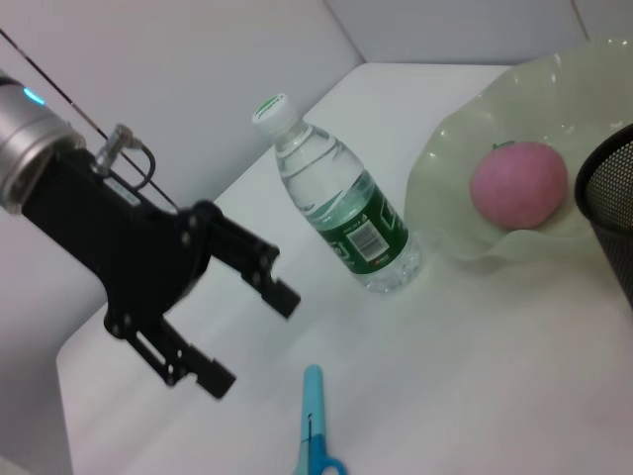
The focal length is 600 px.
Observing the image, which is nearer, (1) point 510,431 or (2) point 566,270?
(1) point 510,431

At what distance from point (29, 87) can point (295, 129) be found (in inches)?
19.34

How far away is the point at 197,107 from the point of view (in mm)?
838

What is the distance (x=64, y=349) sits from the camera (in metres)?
0.790

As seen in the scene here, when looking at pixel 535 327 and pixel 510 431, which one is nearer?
pixel 510 431

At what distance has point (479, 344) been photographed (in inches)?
15.68

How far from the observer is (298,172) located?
43.5 cm

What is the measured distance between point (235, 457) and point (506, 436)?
0.700ft

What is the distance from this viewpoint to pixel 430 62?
75.3 centimetres

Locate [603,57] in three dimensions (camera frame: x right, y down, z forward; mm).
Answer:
(214, -138, 462)

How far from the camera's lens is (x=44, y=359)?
0.820 meters

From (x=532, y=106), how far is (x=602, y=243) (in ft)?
0.775

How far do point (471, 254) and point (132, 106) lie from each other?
1.885 ft

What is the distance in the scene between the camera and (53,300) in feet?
2.658

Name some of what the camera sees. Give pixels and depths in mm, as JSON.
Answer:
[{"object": "bottle", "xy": [343, 211], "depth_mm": 440}]

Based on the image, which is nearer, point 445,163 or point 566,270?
point 566,270

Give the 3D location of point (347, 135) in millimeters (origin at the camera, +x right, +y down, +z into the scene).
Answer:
(31, -129, 746)

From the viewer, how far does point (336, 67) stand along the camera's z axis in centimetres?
88.5
